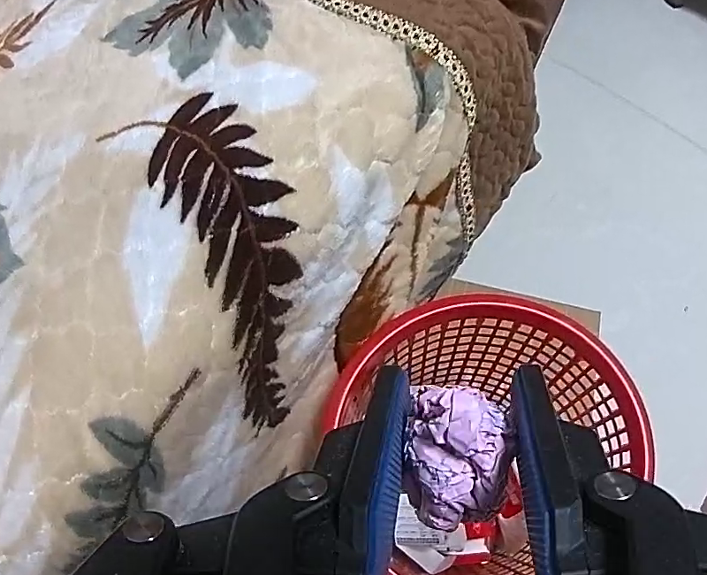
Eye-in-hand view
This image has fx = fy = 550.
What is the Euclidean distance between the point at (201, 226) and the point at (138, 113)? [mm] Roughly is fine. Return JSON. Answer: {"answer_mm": 84}
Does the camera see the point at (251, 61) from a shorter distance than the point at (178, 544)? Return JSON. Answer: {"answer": false}
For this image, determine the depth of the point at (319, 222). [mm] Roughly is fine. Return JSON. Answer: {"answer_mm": 272}
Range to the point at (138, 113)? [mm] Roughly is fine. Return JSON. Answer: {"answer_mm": 272}
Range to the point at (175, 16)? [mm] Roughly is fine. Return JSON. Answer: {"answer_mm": 318}
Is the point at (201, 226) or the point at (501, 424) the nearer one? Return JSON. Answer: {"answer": "point at (501, 424)"}
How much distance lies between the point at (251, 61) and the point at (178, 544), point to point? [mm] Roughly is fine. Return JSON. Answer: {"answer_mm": 275}
